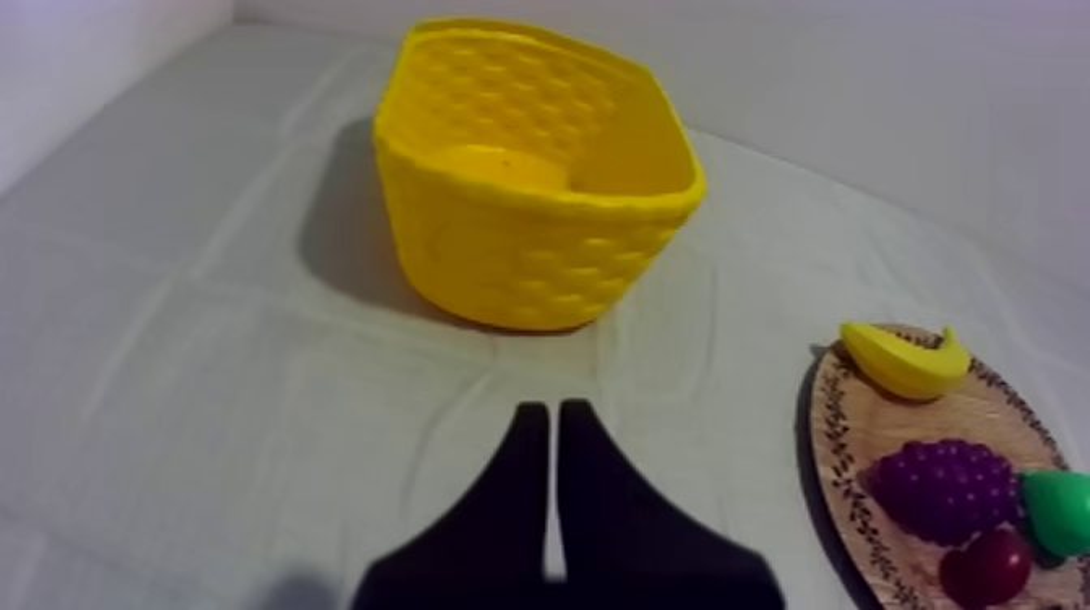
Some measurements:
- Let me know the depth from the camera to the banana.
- ~0.413 metres.
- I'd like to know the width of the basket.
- ~0.173 metres.
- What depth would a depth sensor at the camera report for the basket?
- ~0.307 metres.
